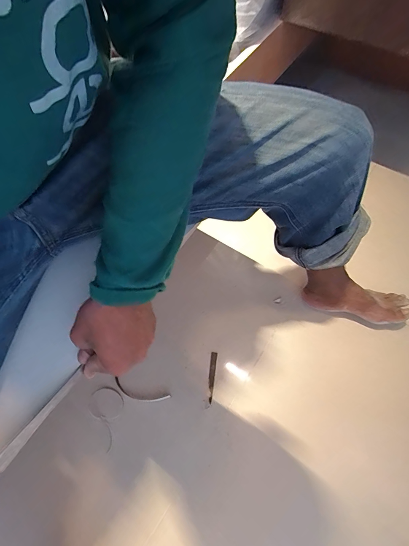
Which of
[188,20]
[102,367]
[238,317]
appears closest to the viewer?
[188,20]

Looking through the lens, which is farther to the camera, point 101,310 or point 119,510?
point 119,510

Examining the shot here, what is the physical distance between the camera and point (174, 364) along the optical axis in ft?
2.267

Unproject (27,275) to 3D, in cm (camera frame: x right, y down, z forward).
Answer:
(-19.8, 0.3, 32.3)

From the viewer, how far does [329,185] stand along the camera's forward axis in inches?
14.09

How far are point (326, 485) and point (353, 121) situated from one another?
0.634 m

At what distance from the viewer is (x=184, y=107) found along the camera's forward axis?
0.219 m

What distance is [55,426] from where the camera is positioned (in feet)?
2.096

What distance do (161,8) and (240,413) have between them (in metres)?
0.663

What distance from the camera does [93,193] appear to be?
0.309 m

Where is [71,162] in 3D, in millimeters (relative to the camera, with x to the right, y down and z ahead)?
(-129, -107, 281)

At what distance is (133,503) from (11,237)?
0.589m

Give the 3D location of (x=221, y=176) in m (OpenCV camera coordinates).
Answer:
(0.019, -0.109, 0.326)

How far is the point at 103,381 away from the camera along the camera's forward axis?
2.209ft

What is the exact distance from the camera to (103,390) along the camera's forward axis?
0.666 metres

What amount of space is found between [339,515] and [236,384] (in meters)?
0.292

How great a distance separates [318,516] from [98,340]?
55.3cm

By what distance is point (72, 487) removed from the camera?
0.602 meters

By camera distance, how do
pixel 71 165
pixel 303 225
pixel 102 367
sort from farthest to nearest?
pixel 303 225, pixel 102 367, pixel 71 165

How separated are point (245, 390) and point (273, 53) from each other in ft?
2.878

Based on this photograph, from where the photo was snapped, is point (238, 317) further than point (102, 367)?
Yes

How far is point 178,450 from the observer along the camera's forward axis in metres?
0.616

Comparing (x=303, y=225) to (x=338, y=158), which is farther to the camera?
(x=303, y=225)
